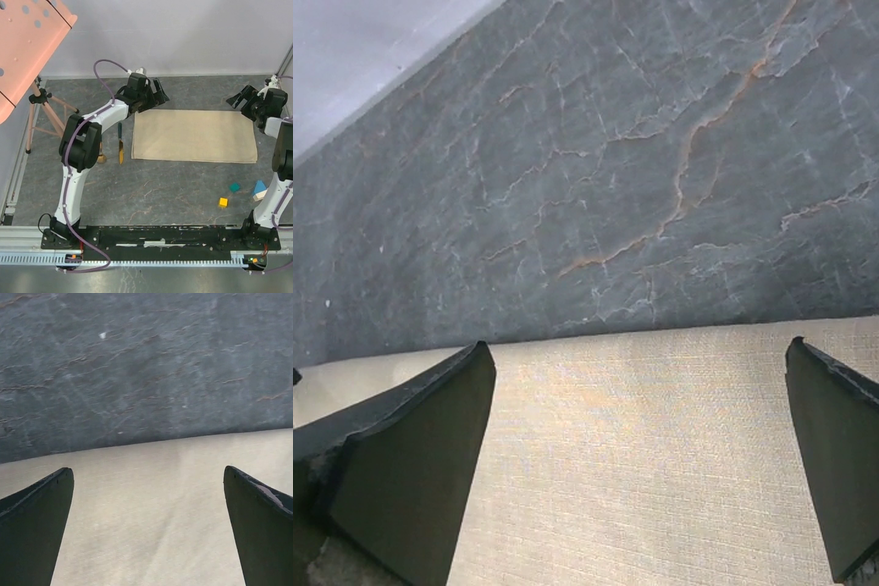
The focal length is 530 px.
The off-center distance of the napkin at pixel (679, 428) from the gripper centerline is 1.6 cm right.
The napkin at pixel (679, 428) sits 22.5 cm from the camera.
